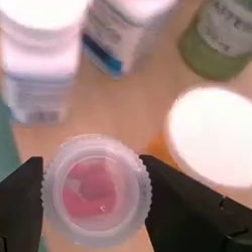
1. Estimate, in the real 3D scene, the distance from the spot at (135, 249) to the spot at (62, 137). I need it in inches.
2.9 inches.
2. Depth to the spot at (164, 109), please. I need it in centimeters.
22.2 centimeters.
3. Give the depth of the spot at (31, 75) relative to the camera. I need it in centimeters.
14.1 centimeters.
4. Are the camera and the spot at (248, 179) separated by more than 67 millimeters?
Yes.
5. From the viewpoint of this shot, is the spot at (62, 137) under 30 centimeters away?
Yes.
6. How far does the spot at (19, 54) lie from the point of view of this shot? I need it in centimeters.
13.7 centimeters.
